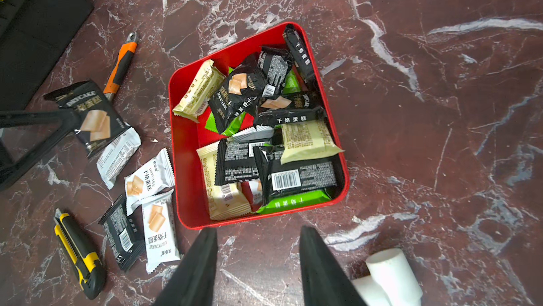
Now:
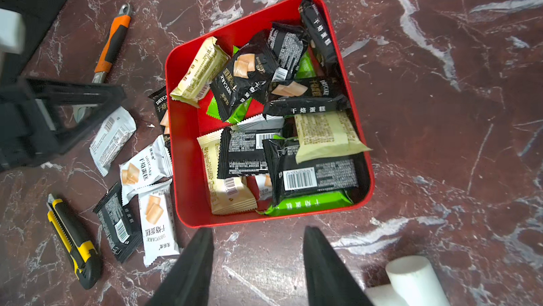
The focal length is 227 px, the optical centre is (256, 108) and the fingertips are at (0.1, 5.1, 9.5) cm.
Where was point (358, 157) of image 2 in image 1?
[335, 159]
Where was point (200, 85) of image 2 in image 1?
[199, 102]
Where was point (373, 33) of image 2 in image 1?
[348, 53]
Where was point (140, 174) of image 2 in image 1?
[144, 185]
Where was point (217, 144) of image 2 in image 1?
[215, 155]
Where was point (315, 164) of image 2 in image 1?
[299, 166]
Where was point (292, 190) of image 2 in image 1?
[279, 190]
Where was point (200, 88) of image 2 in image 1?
[199, 104]
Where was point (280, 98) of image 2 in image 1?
[267, 111]
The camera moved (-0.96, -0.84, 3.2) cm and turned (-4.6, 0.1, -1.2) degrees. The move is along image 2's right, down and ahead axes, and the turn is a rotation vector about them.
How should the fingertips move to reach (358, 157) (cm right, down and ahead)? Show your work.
Match in image 1: (335, 159)
Lens distortion: small
With the camera's turn undone = (335, 159) rotated by (4.6, -0.1, 1.2) degrees = (333, 142)
Shift in x = 333 − 358 = -25 px
Pixels from centre = 333 − 256 = 77 px
Depth = (focal length × move right − pixels from centre × move ahead) / shift = (227 × (-0.96) − 77 × 3.2) / (-25) = (-217.92 − 246.4) / (-25) = -464.32 / (-25) = 18.6 cm
Right of the camera ≈ 8.4 cm
Down from the camera ≈ 3.7 cm
From the fingertips = (right, down, depth) − fingertips = (8.4, 3.7, 18.6) − (0.1, 5.1, 9.5) = (8.3, -1.4, 9.1) cm
Between the fingers? no
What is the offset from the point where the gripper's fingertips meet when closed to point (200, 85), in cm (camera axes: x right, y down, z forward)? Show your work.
Match in image 1: (199, 102)
Lens distortion: small
With the camera's turn undone = (199, 102) rotated by (4.6, -0.1, 1.2) degrees = (199, 82)
Shift in y = 82 − 85 = -3 px, too small to triangulate
Estimated depth ≈ 27.1 cm
Right of the camera = (x − centre x) × depth / focal length = (200 − 256) × 27.1 / 227 = -6.7 cm
Down from the camera = (y − centre y) × depth / focal length = (85 − 108) × 27.1 / 227 = -2.7 cm
From the fingertips = (right, down, depth) − fingertips = (-6.7, -2.7, 27.1) − (0.1, 5.1, 9.5) = (-6.8, -7.8, 17.6) cm
Between the fingers? no
